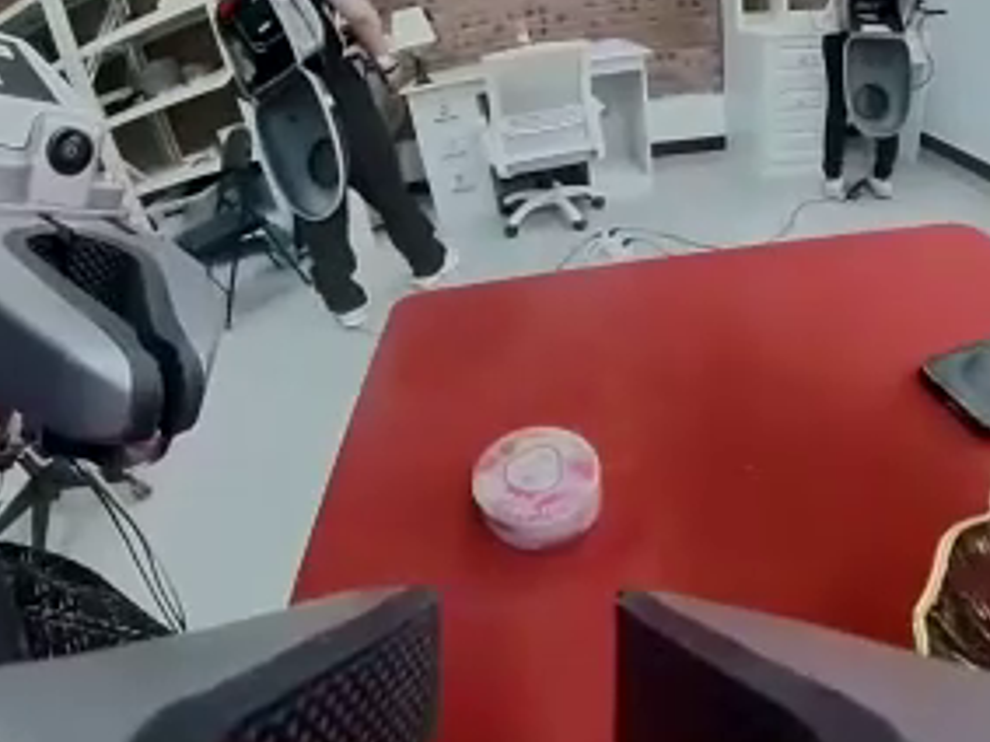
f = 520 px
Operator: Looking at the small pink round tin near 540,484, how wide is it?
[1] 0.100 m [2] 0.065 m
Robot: 2
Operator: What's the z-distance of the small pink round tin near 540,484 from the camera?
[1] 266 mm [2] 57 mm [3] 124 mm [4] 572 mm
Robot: 1
